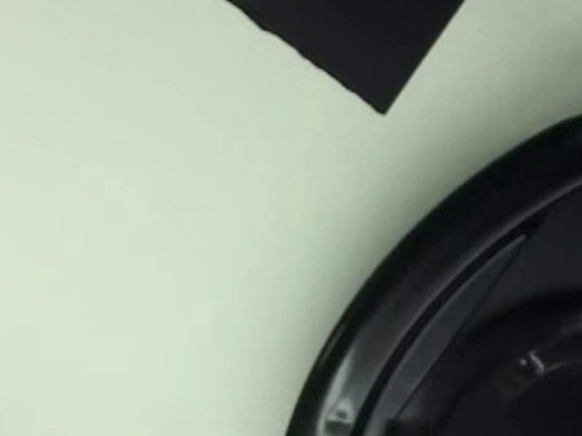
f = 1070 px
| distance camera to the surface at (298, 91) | 27.2 centimeters |
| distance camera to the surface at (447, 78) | 26.5 centimeters |
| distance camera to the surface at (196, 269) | 28.5 centimeters |
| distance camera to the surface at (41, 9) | 27.9 centimeters |
